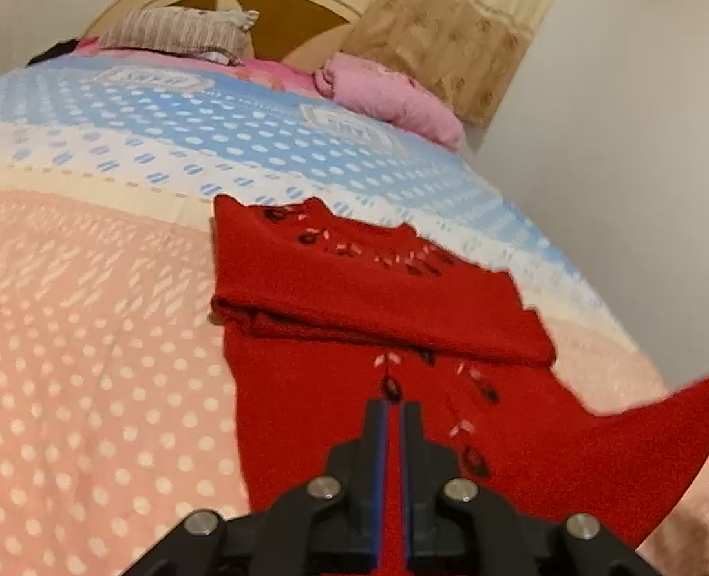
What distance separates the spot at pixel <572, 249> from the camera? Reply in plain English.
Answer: Estimated at 180.1 cm.
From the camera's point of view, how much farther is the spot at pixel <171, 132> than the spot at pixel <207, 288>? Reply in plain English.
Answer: My estimate is 25.4 cm.
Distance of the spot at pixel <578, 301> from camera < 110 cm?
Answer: yes
